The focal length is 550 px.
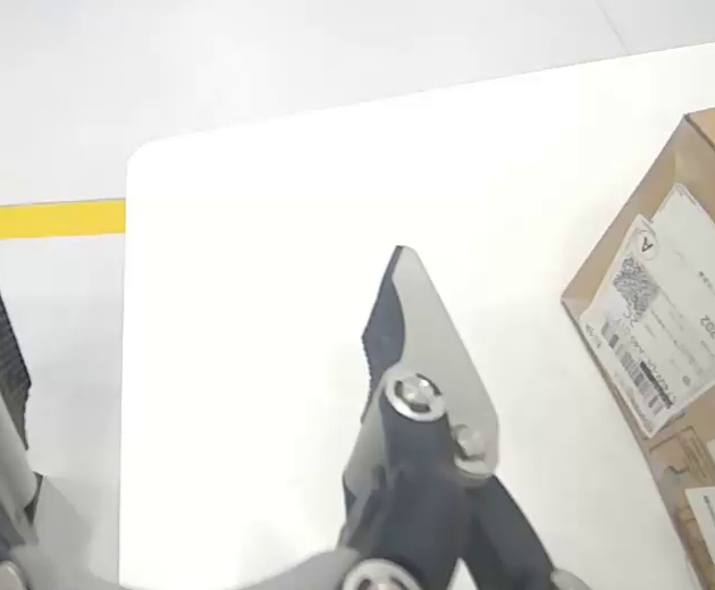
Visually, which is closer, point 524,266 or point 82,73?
point 524,266

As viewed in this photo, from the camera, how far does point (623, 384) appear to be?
0.36 meters

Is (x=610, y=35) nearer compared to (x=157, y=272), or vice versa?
(x=157, y=272)

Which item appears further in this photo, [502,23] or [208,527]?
[502,23]

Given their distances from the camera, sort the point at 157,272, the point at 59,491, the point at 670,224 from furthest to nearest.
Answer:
1. the point at 59,491
2. the point at 157,272
3. the point at 670,224

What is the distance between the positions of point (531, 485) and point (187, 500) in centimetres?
19.7

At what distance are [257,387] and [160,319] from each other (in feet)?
0.29

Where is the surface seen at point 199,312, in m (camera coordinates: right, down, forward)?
(-0.113, 0.014, 0.387)

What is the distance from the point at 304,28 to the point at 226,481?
4.816 feet

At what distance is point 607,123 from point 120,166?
1.07m

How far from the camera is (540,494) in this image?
35.0 centimetres

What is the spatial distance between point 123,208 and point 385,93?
0.71 metres

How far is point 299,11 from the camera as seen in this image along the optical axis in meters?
1.55

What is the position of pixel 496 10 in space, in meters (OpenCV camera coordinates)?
(0.380, -0.772, 1.558)

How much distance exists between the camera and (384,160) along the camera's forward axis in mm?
471

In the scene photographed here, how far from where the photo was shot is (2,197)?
114.0cm

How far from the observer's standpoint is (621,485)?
0.36 metres

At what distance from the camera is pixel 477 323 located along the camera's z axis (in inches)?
15.75

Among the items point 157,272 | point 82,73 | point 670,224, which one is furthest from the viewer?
point 82,73

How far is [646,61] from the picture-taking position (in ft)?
1.77

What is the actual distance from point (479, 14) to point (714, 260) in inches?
58.59

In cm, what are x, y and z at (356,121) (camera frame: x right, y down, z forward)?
(0.1, -15.3, 49.1)

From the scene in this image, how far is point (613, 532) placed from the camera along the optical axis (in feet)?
1.13
